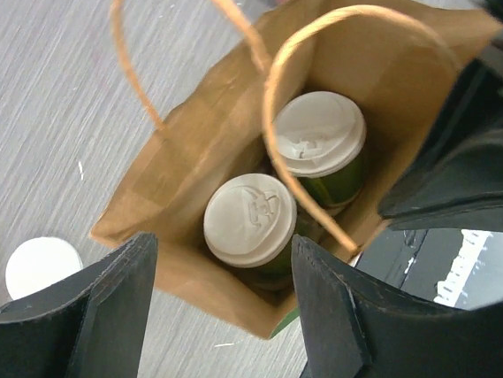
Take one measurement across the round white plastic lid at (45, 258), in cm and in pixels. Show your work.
True size ≈ 8.6 cm
Opposite edges: (6, 279), (71, 246)
Size in pixels = √((71 − 6)² + (279 − 246)²) = 73 px
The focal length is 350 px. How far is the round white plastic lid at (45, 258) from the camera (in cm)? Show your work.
Depth = focal length × true size / size in pixels = 350 × 8.6 / 73 = 41.2 cm
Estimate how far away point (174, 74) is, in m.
0.465
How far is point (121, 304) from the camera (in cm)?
10.0
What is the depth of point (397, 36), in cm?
22.1
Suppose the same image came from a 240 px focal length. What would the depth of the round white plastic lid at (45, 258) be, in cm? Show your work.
Depth = focal length × true size / size in pixels = 240 × 8.6 / 73 = 28.3 cm
